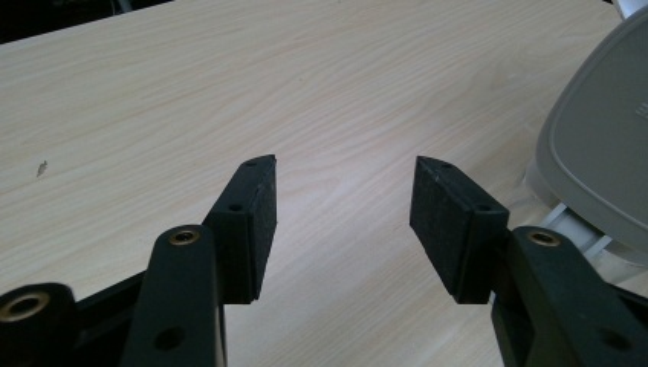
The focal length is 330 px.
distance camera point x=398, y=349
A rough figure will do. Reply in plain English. Looks like 190mm.
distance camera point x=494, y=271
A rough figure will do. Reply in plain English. Looks like 80mm.
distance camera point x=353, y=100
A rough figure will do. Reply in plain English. Looks like 320mm.
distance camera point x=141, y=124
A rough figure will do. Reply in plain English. Looks like 293mm.
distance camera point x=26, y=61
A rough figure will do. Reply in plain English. Looks like 342mm.
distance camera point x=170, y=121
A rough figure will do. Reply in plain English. Looks like 296mm.
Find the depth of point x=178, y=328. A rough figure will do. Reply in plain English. About 52mm from the camera.
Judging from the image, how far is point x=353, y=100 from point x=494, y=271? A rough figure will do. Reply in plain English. Roughly 261mm.
